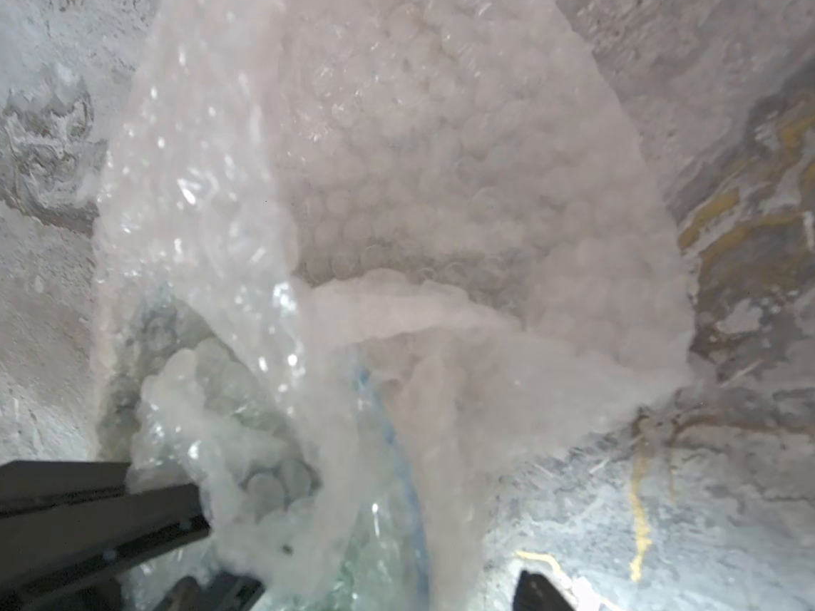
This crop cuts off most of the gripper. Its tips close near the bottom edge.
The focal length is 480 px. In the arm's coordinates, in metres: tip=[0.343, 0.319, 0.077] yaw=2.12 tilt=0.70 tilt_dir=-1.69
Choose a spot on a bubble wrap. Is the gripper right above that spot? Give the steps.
Bubble wrap: pixel (376, 192)
Where the gripper would land: (482, 498)
Error right in the image ≈ -0.038 m
Error up in the image ≈ 0.090 m
Image right, in the arm's axes = (cos(yaw), sin(yaw)) = (cos(2.12), sin(2.12)) = (-0.522, 0.853)
Image up, in the arm's axes = (-sin(yaw), cos(yaw)) = (-0.853, -0.522)
Move = error right × image right + error up × image up = -0.038 × (-0.522, 0.853) + 0.090 × (-0.853, -0.522) = (-0.057, -0.079) m
Goal = tip + move = (0.343, 0.319) + (-0.057, -0.079) = (0.286, 0.240) m
Length of the move = √((-0.057)² + (-0.079)²) = 0.097 m
Lined up (within 0.02 m)? 0.097 ≥ 0.02, so no
